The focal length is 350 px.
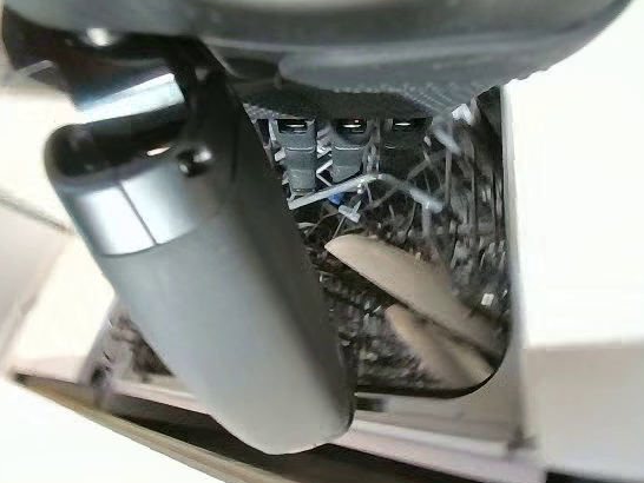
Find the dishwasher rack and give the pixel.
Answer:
[460,196]

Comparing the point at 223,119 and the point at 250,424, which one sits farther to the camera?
the point at 250,424

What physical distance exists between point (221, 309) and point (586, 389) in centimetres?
10.5

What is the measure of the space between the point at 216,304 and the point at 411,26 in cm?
5.1

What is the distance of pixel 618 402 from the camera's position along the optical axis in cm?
9.4

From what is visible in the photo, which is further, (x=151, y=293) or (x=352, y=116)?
(x=352, y=116)

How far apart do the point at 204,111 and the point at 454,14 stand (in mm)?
37

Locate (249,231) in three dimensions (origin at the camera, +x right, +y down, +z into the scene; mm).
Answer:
(-13, -2, 62)

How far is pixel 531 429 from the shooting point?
9.6cm

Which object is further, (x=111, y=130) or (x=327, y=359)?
(x=327, y=359)

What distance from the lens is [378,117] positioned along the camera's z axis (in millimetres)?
85

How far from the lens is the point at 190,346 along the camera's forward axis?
0.216 feet

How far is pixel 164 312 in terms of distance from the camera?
6.3 cm

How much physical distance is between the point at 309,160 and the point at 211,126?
0.299 ft

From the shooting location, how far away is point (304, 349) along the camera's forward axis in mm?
72

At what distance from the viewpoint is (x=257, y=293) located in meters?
0.063

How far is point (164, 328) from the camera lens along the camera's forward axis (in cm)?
6.5

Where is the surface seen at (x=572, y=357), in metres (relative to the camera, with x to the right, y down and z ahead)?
(0.077, 0.036, 0.108)
